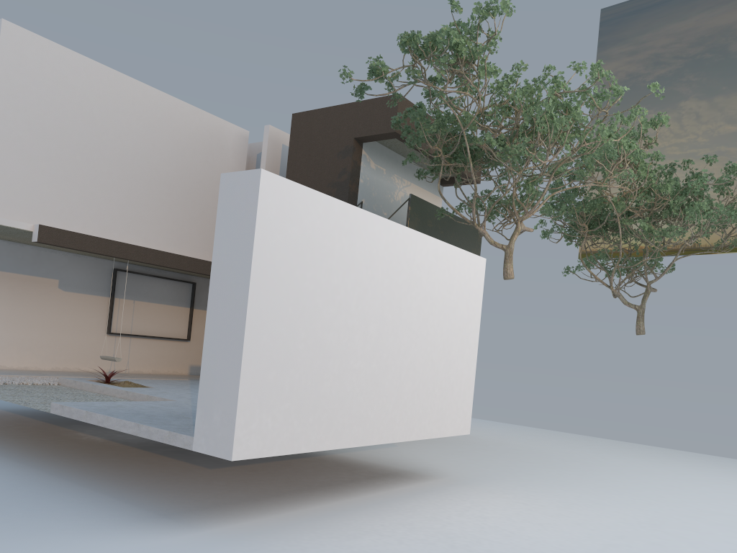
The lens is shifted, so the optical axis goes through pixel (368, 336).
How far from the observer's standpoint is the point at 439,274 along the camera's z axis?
7.54m

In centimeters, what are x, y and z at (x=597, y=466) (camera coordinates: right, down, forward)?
(395, 225, 1099)

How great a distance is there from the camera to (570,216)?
1618cm

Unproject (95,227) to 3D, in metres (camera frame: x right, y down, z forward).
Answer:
(-5.18, -2.08, 12.06)

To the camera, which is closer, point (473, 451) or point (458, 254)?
point (458, 254)

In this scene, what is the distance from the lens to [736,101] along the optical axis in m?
18.9

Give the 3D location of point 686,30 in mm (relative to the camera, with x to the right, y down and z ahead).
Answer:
(10135, -9733, 20222)

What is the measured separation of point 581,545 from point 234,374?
359 cm

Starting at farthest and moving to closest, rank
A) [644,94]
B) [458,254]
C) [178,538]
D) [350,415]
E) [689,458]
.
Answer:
[644,94], [689,458], [458,254], [350,415], [178,538]

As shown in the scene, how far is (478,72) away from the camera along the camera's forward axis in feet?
28.3

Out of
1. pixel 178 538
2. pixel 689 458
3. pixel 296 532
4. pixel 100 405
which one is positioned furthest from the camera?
pixel 689 458

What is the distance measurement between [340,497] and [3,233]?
7007 mm

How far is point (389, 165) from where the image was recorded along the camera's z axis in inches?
535

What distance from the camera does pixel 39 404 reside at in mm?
7292

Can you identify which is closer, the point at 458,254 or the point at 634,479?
the point at 458,254

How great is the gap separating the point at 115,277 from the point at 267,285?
8.21m

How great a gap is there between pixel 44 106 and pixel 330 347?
27.9 ft

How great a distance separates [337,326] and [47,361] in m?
7.76

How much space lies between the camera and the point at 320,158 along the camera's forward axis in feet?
42.7

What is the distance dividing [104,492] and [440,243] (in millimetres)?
4520

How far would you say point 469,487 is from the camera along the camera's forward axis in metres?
8.17

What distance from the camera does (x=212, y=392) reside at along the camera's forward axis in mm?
5259

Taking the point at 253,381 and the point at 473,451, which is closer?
the point at 253,381
